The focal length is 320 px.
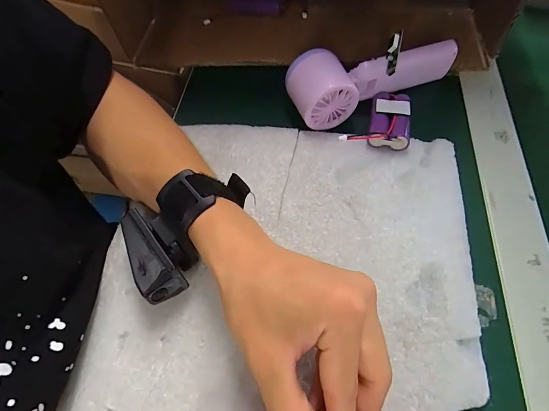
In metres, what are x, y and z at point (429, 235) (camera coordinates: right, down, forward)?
(0.120, 0.024, 0.251)

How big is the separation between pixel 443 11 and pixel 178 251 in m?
0.434

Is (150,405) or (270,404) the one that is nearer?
(270,404)

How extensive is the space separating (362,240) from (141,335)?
0.579 ft

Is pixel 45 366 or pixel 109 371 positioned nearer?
pixel 45 366

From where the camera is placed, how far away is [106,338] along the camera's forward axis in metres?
0.226

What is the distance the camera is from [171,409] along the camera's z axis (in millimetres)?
205

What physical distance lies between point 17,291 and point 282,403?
0.158m

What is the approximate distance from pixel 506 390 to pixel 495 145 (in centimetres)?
21.1

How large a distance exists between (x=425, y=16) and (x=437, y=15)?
14 millimetres

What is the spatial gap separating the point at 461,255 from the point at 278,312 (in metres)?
0.162

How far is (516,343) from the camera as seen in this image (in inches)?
8.71

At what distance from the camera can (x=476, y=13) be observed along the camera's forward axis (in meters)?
0.407

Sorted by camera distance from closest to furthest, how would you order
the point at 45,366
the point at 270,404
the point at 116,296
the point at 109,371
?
the point at 270,404
the point at 45,366
the point at 109,371
the point at 116,296

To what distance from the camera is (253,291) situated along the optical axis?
0.554 ft

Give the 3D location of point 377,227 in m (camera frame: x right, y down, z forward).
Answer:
(0.082, 0.018, 0.258)

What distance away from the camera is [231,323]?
0.573 ft

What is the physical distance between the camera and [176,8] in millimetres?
492

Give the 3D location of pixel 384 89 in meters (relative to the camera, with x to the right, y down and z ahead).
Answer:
(0.108, -0.113, 0.314)

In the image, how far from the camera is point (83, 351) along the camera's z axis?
0.732 ft

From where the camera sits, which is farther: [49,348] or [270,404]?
[49,348]

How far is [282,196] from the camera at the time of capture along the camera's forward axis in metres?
0.275

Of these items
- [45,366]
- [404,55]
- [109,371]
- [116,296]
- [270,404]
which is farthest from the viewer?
[404,55]
